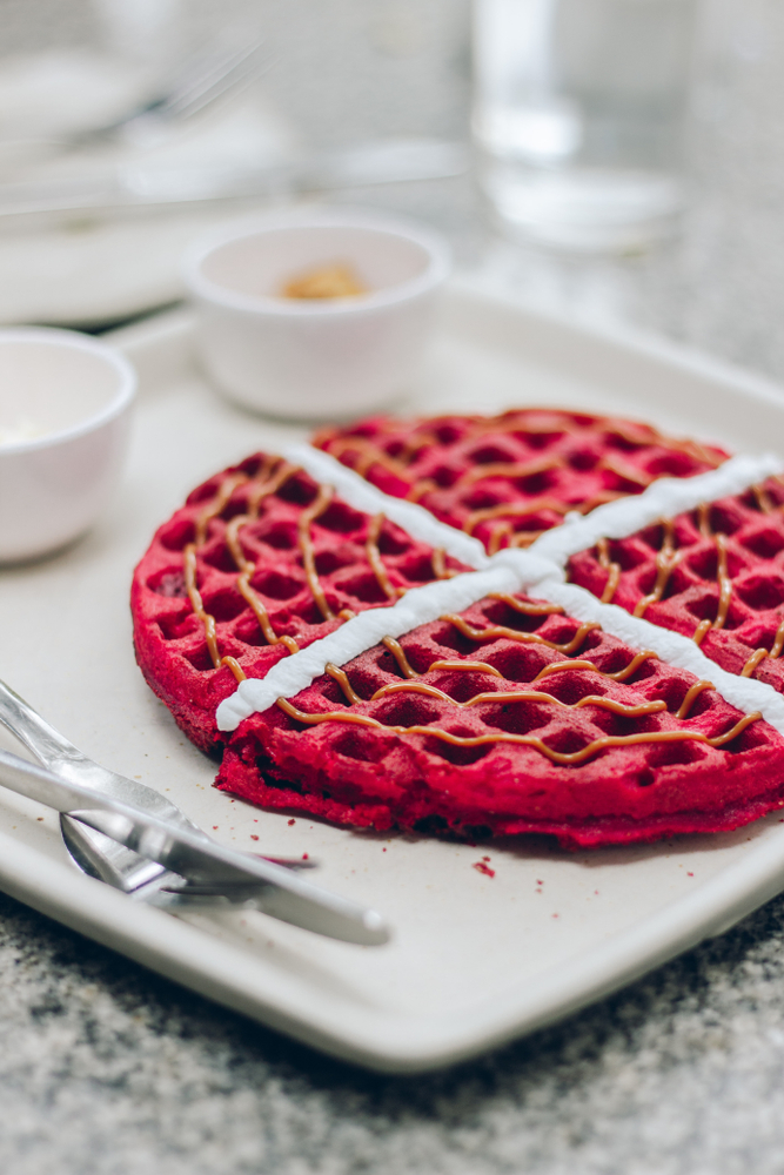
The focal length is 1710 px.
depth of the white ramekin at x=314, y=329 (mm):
474
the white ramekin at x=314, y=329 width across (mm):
70
